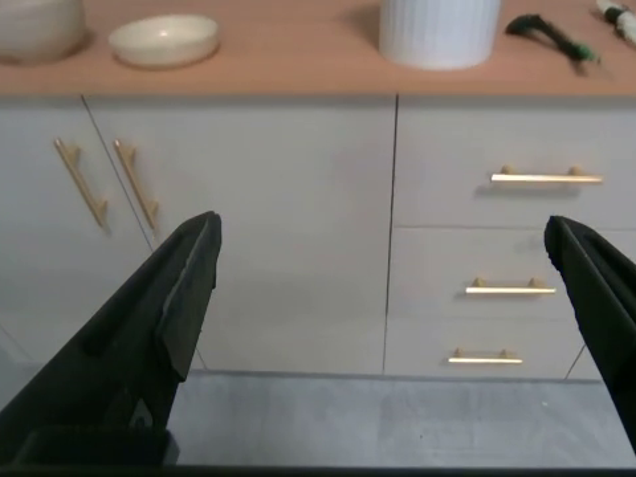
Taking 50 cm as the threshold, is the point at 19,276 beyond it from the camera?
Yes.
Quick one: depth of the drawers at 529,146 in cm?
I'd estimate 51.4 cm.
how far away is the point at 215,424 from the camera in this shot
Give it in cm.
97.4 cm, roughly.
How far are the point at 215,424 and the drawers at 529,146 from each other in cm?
Close to 84.7 cm.
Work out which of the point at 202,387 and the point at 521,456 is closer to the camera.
The nearer one is the point at 521,456.
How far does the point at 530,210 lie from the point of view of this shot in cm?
About 58.1 cm from the camera.
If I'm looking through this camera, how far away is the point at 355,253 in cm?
I'd estimate 66.5 cm.
